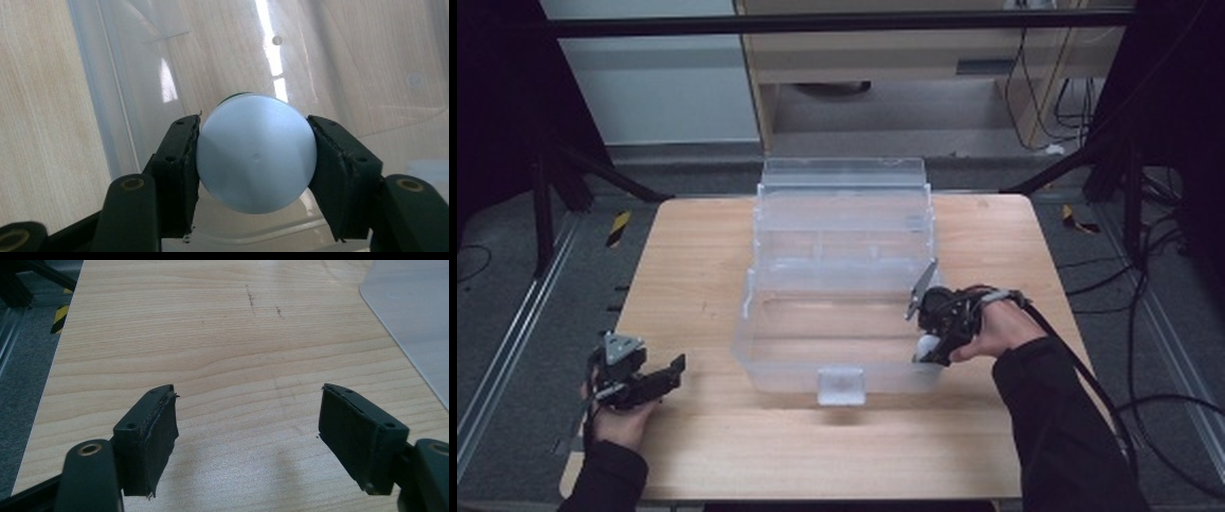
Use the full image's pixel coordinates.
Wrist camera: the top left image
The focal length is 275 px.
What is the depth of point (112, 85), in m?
0.174
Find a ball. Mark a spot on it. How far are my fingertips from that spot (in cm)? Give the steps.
Where the fingertips would meet: at (250, 135), depth ≈ 11.2 cm
Ball: at (255, 153), depth ≈ 8.7 cm
Forward = object depth - fingertip depth = 8.7 - 11.2 = -2.5 cm
Right of the fingertips ≈ -0.1 cm
Down from the fingertips ≈ 0.4 cm
Distance = √(forward² + right² + down²) = √((-2.5)² + (-0.1)² + 0.4²) = 2.5 cm
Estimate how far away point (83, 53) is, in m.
0.173
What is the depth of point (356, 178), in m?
0.070
